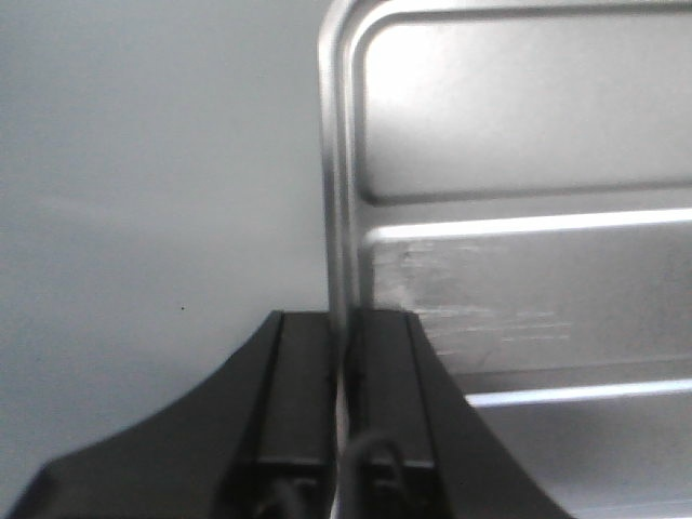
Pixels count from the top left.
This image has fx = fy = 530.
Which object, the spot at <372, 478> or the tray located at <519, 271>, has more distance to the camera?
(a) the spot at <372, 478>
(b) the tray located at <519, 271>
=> (b)
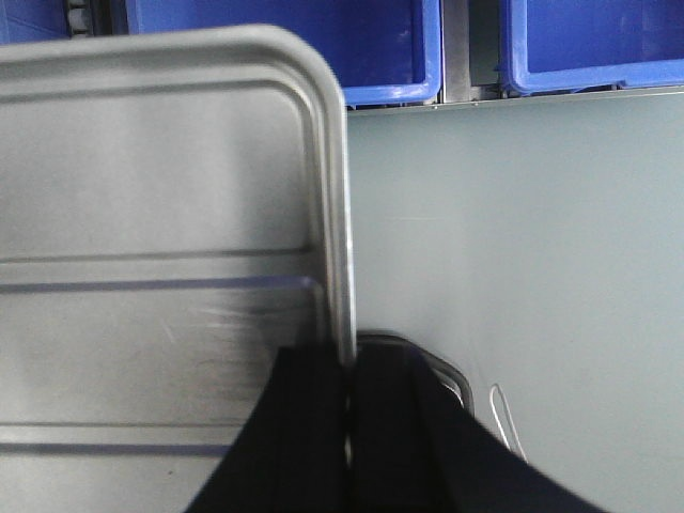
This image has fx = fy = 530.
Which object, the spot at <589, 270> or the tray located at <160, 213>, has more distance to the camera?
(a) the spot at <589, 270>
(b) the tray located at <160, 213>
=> (a)
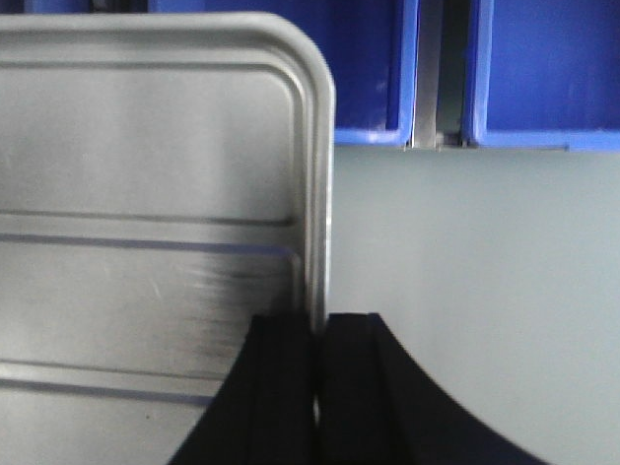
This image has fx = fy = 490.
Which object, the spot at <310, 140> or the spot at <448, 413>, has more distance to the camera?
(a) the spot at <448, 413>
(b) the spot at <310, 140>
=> (b)
